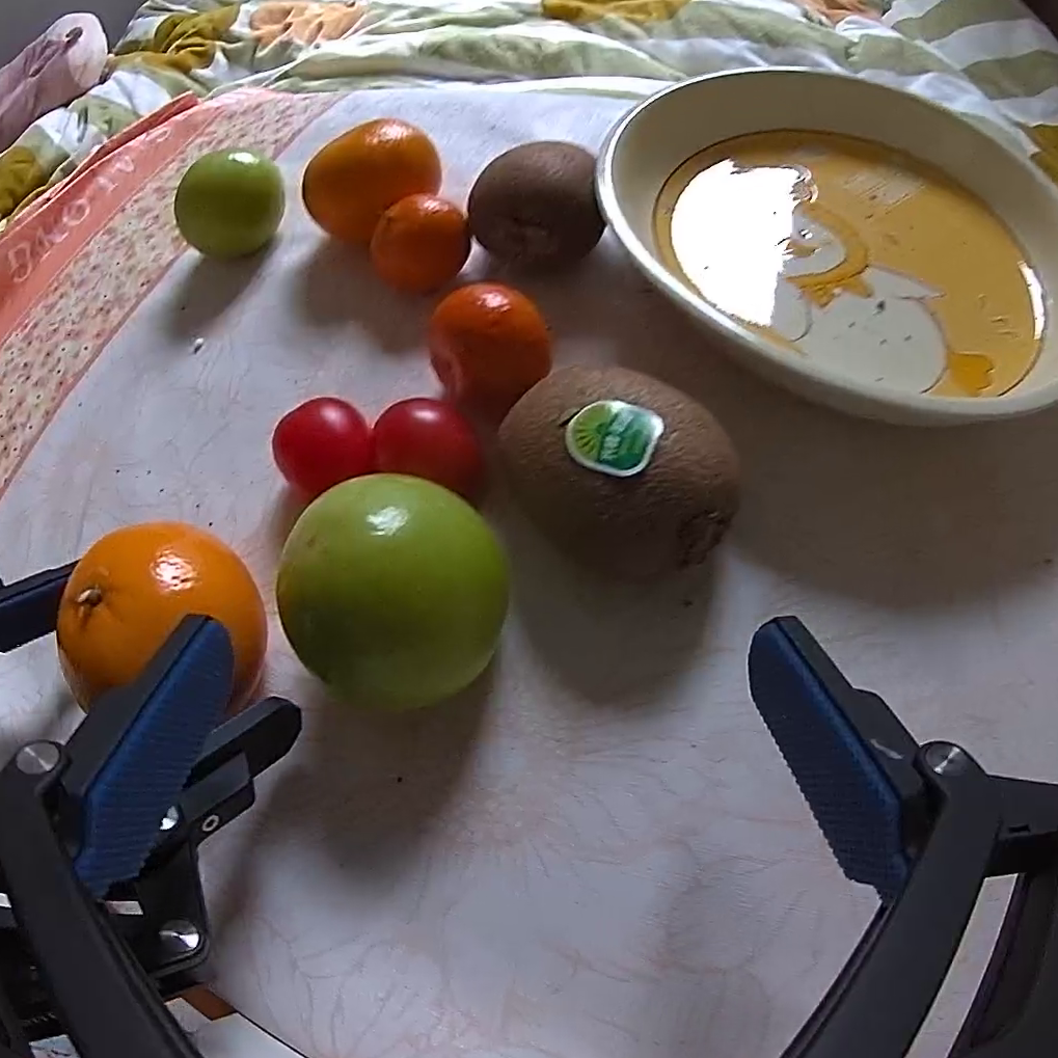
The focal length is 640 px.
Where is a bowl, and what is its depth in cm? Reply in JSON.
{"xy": [674, 125], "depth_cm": 23.4}
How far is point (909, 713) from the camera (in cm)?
12.3
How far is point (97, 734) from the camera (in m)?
0.07
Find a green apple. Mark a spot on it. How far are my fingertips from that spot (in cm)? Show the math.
Where the fingertips would meet: at (493, 620), depth ≈ 12.9 cm
Green apple: at (391, 589), depth ≈ 12.2 cm
Forward = object depth − fingertip depth = 12.2 − 12.9 = -0.7 cm
Right of the fingertips ≈ -2.0 cm
Down from the fingertips ≈ -0.8 cm
Straight-line distance = √(forward² + right² + down²) = √((-0.7)² + (-2.0)² + (-0.8)²) = 2.3 cm
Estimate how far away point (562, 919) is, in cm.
11.5
